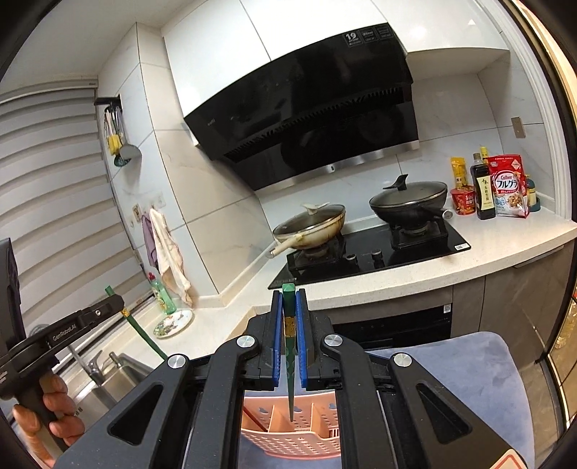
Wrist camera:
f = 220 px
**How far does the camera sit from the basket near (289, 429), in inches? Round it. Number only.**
11

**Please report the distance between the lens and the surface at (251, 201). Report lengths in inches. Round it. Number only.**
47

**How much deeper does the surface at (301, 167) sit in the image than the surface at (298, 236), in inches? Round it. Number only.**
9

